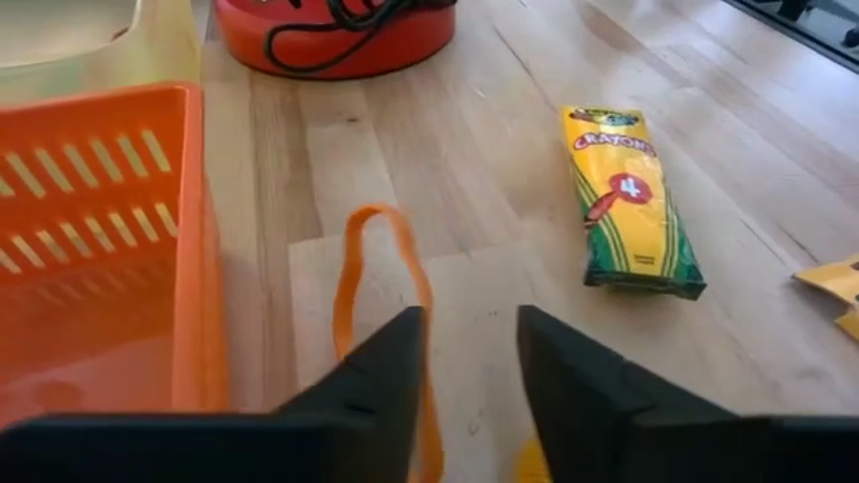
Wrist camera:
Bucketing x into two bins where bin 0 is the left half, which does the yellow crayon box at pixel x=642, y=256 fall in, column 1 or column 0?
column 1
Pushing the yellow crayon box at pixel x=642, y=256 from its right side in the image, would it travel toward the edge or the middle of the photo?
the middle
